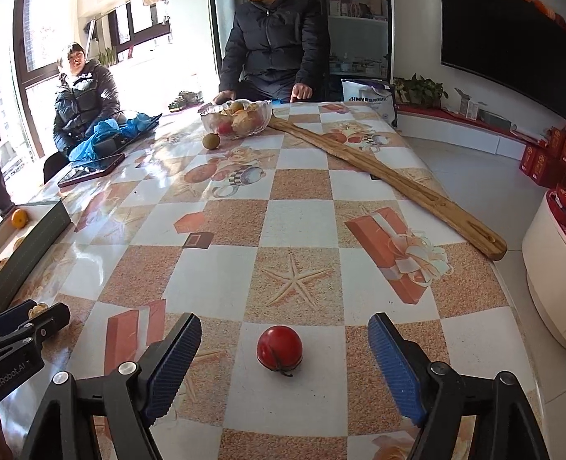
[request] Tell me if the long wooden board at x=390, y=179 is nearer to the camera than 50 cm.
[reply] Yep
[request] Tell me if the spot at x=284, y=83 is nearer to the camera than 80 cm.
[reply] Nope
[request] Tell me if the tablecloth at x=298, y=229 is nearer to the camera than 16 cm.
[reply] Nope
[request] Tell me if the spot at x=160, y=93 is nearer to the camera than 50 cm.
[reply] Nope
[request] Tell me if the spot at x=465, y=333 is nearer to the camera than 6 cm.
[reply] Nope
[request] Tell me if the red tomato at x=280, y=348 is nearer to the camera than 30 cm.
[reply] Yep
